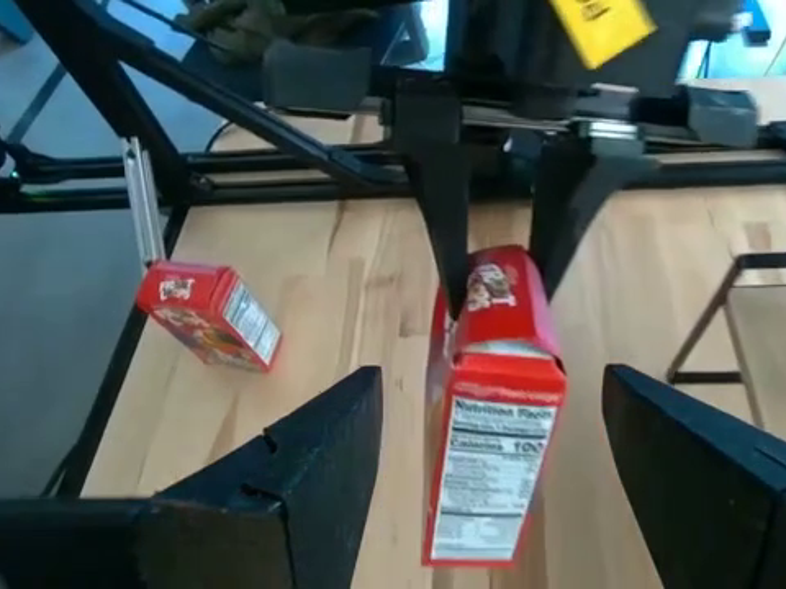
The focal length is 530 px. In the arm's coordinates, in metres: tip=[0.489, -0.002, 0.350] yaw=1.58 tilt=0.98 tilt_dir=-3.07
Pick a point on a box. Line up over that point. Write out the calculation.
Box: at (492, 429)
Where the gripper would land: (505, 524)
Offset right in the picture ≈ -0.003 m
Offset up in the picture ≈ 0.021 m
Picture right, in the arm's axes = (cos(yaw), sin(yaw)) = (cos(1.58), sin(1.58)) = (-0.009, 1.000)
Picture up, in the arm's axes = (-sin(yaw), cos(yaw)) = (-1.000, -0.009)
Move = offset right × picture right + offset up × picture up = -0.003 × (-0.009, 1.000) + 0.021 × (-1.000, -0.009) = (-0.021, -0.003) m
Target = tip + move = (0.489, -0.002) + (-0.021, -0.003) = (0.468, -0.005) m
Distance to move = √((-0.021)² + (-0.003)²) = 0.021 m
Already lined up (within 0.02 m)? 0.021 ≥ 0.02, so no
